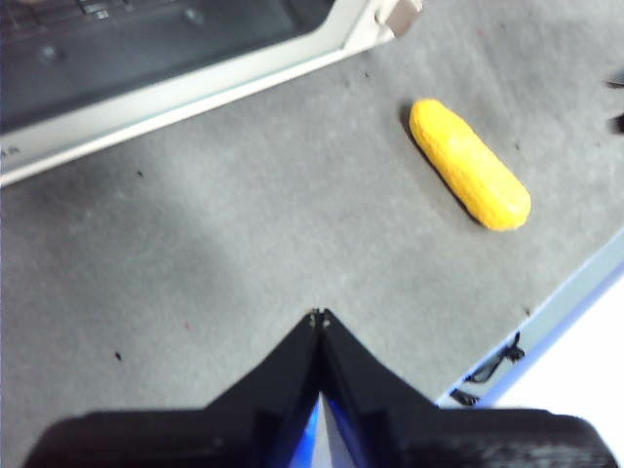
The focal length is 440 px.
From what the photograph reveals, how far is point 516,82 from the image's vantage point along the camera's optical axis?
456mm

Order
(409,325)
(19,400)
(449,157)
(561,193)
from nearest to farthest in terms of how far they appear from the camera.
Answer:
(19,400)
(409,325)
(449,157)
(561,193)

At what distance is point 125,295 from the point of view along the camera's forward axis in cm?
28.2

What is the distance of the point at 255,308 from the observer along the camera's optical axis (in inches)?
12.03

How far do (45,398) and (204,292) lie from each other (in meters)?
0.106

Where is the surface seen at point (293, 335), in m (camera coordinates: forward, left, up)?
(0.110, 0.006, -0.025)

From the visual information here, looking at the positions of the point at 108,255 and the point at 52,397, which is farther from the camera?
the point at 108,255

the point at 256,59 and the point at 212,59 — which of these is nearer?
the point at 212,59

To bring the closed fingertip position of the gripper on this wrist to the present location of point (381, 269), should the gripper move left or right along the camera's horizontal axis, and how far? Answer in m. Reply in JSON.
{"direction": "right", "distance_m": 0.048}

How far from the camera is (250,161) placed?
33.7 cm

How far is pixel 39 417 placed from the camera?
0.250m

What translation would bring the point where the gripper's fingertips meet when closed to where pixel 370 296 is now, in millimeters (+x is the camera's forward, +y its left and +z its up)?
(211, -37, -18)

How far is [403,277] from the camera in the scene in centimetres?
34.8

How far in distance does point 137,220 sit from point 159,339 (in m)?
0.081

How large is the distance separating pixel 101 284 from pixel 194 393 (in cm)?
9.0

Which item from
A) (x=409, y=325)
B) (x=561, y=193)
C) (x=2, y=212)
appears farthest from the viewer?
(x=561, y=193)

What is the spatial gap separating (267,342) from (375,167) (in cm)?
17.0

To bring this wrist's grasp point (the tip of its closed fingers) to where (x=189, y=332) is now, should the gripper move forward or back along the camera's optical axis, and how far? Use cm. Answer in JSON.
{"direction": "forward", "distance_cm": 16.4}

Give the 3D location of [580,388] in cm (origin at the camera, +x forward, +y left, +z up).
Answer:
(36.8, -21.6, -12.8)

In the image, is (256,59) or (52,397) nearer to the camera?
(52,397)

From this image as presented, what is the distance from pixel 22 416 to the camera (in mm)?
247

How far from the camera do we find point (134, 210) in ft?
0.984

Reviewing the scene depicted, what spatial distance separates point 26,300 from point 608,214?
499 millimetres

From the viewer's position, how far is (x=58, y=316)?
268 mm

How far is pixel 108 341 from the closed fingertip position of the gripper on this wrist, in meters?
0.200

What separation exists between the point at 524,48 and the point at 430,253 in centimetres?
27.4

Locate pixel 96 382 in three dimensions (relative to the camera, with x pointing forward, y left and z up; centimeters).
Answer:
(26.3, 13.2, -8.8)
